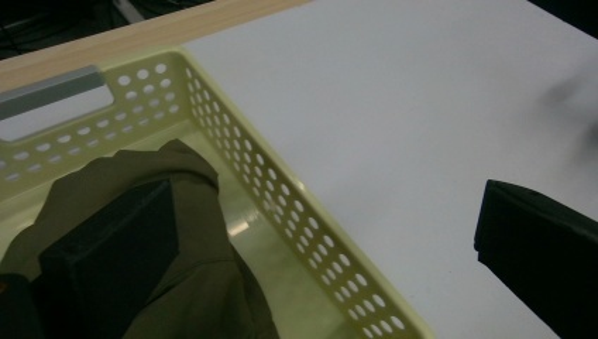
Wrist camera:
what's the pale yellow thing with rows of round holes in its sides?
it's a plastic basket.
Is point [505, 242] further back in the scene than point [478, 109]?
no
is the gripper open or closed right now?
it's open
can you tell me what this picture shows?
a gripper's two black fingers are over a white table, with a holey plastic basket holding some crumpled olive-green fabric.
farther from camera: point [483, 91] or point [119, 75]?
point [483, 91]
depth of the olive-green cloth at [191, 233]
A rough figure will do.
202 mm
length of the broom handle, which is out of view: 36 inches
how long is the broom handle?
36 inches
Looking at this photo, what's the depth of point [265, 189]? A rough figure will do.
241 mm
